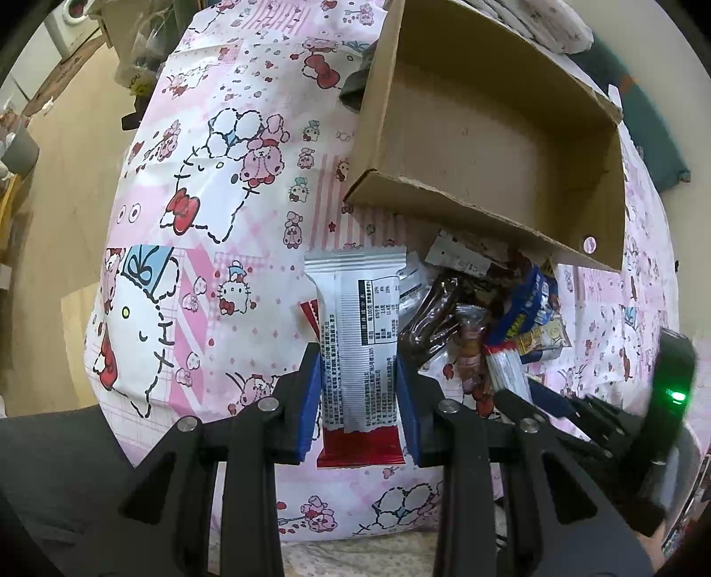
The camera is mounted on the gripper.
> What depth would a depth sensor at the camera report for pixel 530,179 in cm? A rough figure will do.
about 25cm
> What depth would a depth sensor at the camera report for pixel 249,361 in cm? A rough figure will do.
about 18cm
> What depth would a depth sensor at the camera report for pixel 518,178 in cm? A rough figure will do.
about 25cm
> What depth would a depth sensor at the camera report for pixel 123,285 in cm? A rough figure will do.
about 16cm
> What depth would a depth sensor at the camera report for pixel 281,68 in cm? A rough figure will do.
about 23cm
